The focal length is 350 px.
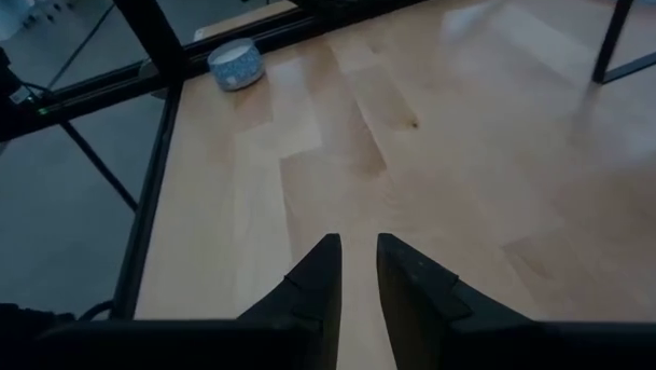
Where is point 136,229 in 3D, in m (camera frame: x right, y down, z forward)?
(-0.169, 0.039, 0.305)

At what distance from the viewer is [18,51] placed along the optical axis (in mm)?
3737

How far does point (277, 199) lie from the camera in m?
0.29

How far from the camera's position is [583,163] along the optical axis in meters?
0.24

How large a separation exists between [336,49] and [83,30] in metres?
4.45

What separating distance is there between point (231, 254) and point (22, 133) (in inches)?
18.17

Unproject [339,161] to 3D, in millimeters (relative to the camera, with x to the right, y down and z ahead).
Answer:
(10, -20, 300)

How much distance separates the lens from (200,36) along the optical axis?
0.60m

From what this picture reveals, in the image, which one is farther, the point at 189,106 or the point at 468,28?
the point at 189,106

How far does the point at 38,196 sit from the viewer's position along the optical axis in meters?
1.84

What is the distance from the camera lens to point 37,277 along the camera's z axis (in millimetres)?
1415

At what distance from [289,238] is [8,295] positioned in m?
1.74

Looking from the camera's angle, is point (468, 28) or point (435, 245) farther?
point (468, 28)

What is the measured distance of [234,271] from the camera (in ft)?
0.82

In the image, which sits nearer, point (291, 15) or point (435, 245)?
point (435, 245)

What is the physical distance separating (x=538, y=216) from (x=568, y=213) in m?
0.02

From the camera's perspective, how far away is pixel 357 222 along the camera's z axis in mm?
252

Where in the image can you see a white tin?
[235, 63]
